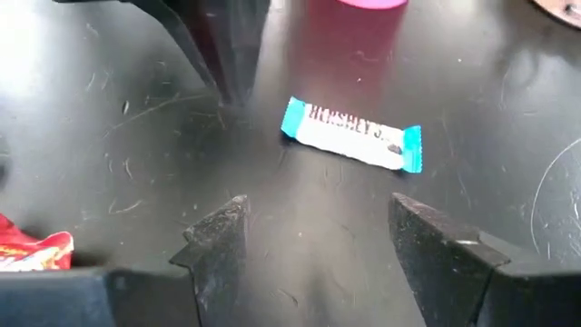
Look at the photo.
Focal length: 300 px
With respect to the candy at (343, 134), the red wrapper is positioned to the left in the frame.
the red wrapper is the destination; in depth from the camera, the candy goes closer
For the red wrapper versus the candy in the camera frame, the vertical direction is down.
